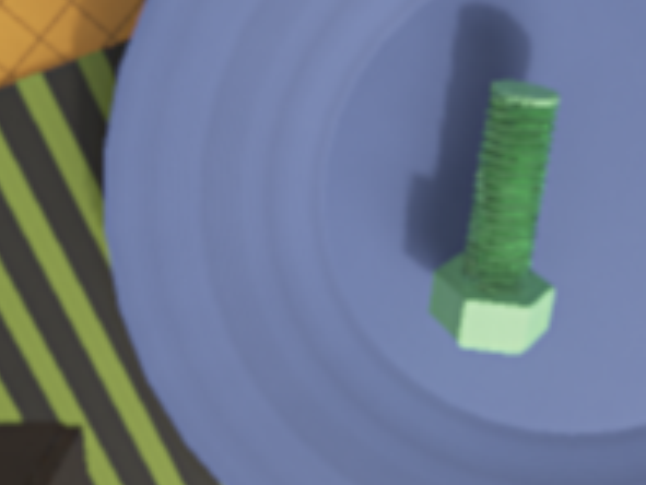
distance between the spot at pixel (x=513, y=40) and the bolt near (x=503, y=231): 44mm
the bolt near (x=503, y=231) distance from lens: 194mm
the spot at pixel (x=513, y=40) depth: 195mm
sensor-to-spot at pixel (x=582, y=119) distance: 201mm
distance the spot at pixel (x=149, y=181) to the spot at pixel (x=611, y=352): 123mm
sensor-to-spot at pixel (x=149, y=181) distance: 204mm
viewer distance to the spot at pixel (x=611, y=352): 225mm
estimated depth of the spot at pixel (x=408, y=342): 231mm
